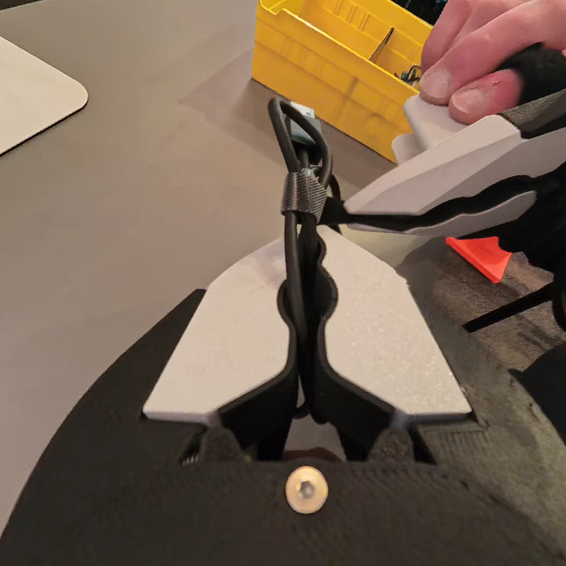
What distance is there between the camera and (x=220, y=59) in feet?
1.462

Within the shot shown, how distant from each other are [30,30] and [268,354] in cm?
50.0

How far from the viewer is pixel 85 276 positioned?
27.5 centimetres

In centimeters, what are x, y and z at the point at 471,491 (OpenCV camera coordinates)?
(2.8, 3.0, 4.9)

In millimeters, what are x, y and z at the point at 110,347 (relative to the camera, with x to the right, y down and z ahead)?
(-123, 45, 258)

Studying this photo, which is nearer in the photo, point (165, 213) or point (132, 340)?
point (132, 340)

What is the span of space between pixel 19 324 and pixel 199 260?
13.0 cm

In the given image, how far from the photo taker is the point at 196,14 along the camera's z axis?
479 millimetres

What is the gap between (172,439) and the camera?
0.207 feet

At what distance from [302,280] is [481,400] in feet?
0.197

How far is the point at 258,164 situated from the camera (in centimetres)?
38.0

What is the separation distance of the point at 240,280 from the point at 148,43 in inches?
18.45

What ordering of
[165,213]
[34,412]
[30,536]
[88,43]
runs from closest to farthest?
[30,536] → [34,412] → [165,213] → [88,43]

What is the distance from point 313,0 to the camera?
49.2 centimetres

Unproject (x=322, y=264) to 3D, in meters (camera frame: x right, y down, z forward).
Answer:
(0.013, -0.006, 0.102)

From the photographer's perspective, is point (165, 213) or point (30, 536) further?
point (165, 213)

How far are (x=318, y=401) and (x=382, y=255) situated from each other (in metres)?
0.312

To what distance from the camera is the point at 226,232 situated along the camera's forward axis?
0.327m

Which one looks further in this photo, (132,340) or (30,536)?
(132,340)

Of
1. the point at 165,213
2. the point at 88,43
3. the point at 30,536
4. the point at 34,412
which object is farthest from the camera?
the point at 88,43

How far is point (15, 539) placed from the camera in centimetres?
5.4

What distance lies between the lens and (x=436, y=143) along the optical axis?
0.407 feet

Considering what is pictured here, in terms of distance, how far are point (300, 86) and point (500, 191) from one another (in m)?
0.365
